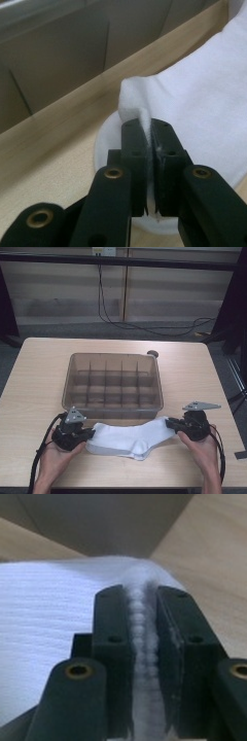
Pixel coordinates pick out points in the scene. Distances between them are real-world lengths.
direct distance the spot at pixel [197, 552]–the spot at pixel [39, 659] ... 0.088 m
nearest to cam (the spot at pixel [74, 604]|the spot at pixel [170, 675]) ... the spot at pixel [170, 675]
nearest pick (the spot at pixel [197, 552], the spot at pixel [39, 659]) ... the spot at pixel [39, 659]
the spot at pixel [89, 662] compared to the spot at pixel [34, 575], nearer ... the spot at pixel [89, 662]
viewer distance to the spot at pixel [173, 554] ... 0.168 m
